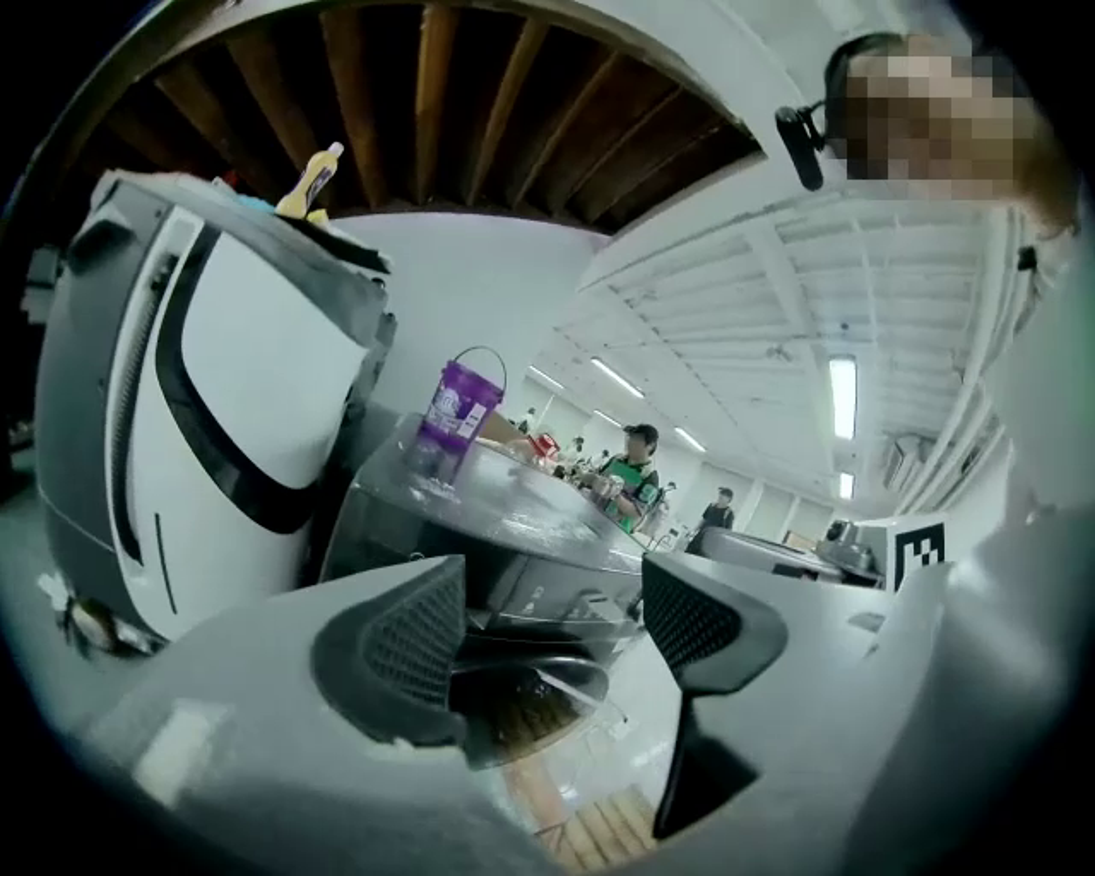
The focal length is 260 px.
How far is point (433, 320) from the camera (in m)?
1.400
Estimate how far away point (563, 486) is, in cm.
81.0
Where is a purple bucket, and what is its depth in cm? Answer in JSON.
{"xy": [466, 397], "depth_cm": 55.3}
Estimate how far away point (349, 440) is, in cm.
82.1
